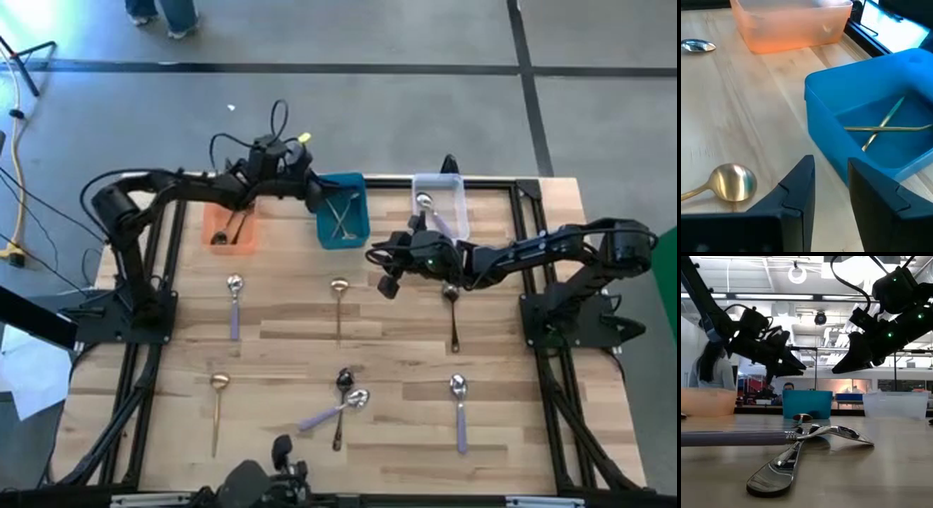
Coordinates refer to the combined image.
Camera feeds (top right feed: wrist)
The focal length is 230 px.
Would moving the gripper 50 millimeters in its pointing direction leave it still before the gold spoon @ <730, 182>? yes
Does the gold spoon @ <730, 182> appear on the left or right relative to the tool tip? I'm going with left.
